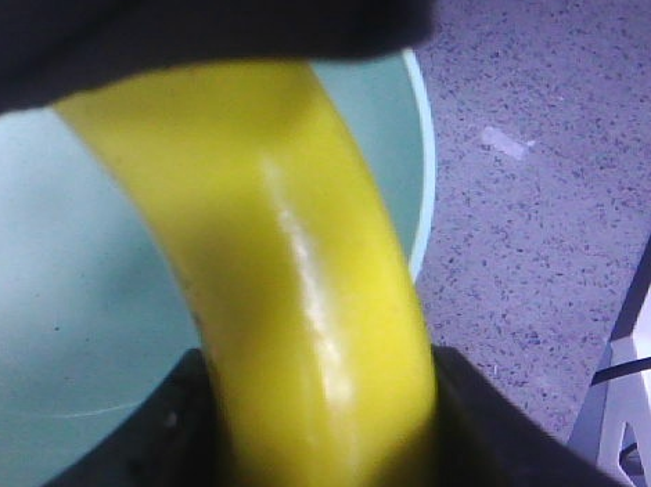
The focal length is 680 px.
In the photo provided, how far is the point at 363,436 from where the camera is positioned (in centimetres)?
8.5

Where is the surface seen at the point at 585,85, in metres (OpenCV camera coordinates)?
(0.126, -0.077, 0.334)

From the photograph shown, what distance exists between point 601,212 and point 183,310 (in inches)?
7.71

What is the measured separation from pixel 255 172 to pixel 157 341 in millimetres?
154

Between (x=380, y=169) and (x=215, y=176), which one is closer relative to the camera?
(x=215, y=176)

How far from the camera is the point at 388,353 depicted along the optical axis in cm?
8.9

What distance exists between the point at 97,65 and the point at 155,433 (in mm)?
44

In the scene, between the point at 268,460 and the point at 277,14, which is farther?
the point at 268,460

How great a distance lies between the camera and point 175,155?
0.271 ft

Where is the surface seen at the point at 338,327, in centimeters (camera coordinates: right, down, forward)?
(0.2, 1.0, 8.5)

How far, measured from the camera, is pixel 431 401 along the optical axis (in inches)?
3.80

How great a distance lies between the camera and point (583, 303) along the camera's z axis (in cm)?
29.6

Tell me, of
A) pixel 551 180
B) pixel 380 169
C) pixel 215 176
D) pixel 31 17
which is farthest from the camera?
pixel 551 180

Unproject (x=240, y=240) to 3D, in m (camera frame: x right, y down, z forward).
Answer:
(-0.010, 0.000, 0.083)

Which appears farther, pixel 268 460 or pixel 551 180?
pixel 551 180

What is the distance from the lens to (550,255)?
0.983 feet

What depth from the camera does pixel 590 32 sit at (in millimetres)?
345

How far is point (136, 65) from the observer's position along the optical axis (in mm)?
66

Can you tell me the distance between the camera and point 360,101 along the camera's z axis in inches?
8.25

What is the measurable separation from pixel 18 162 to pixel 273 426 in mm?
191

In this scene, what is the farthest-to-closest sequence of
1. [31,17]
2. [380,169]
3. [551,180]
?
[551,180] → [380,169] → [31,17]

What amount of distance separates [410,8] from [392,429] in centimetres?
5.2
